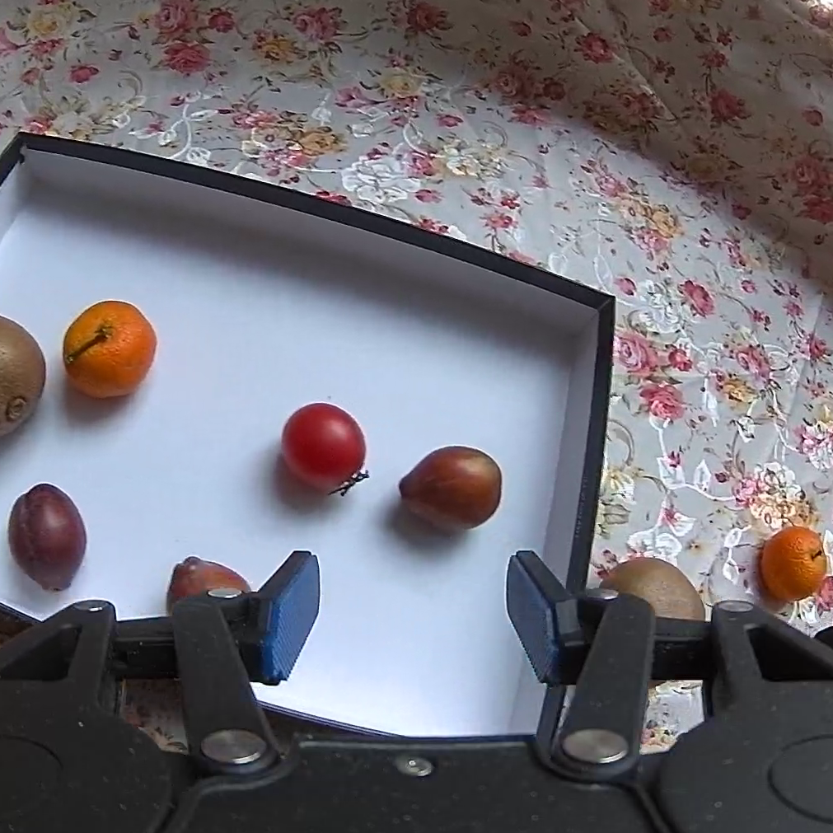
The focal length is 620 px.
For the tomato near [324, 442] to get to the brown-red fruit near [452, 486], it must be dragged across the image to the right.
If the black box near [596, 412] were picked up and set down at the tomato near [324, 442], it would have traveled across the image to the left.
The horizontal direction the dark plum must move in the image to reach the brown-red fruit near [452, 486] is right.
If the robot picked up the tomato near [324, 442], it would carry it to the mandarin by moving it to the left in the frame.
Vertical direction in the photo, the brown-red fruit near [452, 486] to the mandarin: up.
